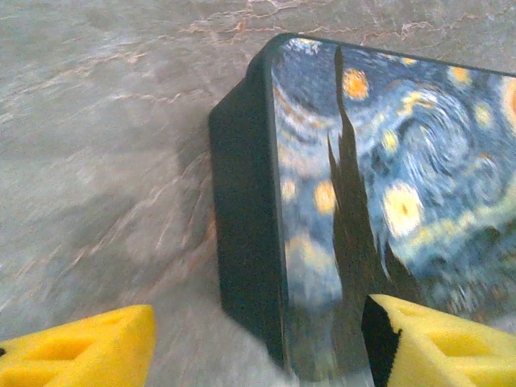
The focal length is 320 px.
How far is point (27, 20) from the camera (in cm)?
14.3
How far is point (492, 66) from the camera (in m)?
0.299
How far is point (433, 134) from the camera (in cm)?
14.3
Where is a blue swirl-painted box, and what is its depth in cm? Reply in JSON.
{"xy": [429, 147], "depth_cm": 14.1}
